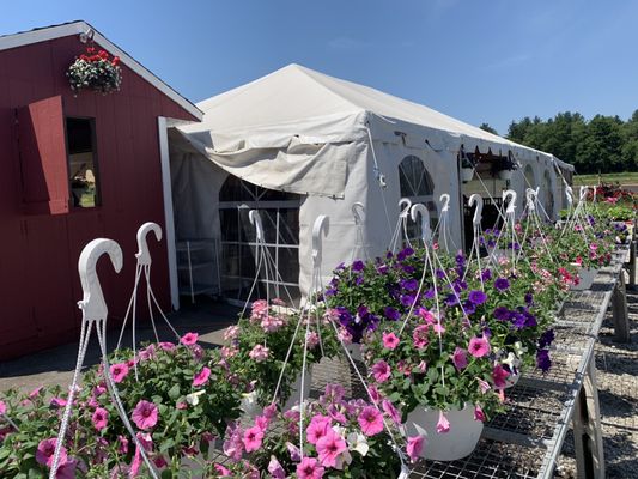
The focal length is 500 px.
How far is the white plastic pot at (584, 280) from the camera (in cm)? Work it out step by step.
Edge pixels: (588, 268), (581, 290)
Real size ≈ 19.4 cm
Apparent size = sqrt((588 - 581)^2 + (290 - 268)^2) = 23 px
Depth = focal length * real size / apparent size = 500 * 19.4 / 23 = 421.7 cm
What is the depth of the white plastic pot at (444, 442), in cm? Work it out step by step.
Edge pixels: (404, 428), (483, 428)
Real size ≈ 27.4 cm
Apparent size = 483 - 404 = 79 px
Depth = focal length * real size / apparent size = 500 * 27.4 / 79 = 173.4 cm
